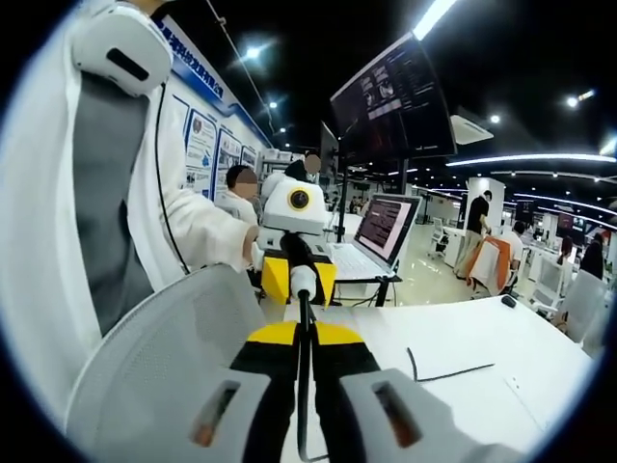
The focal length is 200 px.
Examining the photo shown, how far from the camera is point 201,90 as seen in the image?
1.669 m

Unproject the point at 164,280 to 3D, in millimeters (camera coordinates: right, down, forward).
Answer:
(-204, 68, 230)

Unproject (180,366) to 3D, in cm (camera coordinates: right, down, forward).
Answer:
(-16.3, 17.2, 18.0)

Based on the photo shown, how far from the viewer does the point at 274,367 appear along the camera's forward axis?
65 millimetres

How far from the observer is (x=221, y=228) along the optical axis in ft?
1.010

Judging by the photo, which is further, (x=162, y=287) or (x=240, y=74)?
(x=240, y=74)

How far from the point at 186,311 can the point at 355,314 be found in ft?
1.646

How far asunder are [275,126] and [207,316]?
184.37 inches

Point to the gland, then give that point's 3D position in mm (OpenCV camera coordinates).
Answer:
(303, 282), at (-4, 39, 157)

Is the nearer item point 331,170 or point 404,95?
point 404,95

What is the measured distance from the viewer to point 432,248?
389.2 centimetres

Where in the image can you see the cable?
(305, 357)

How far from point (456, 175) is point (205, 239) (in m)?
6.270

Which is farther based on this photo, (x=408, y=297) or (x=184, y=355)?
(x=408, y=297)

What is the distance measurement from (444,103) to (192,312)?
0.643 metres

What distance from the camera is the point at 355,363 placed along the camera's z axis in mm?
65

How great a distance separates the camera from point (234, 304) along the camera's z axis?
0.339 metres

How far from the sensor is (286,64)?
2057 millimetres

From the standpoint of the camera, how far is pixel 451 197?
4565 millimetres
